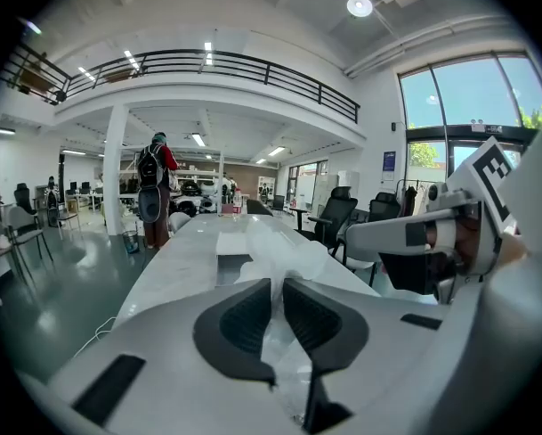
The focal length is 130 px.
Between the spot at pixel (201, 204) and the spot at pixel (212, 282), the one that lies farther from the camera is the spot at pixel (201, 204).
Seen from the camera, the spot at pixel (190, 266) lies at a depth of 0.38 meters.
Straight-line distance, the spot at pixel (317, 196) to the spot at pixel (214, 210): 3.07 meters.
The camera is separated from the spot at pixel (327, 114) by 2.23 meters.
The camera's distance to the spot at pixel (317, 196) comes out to 4.04 meters.
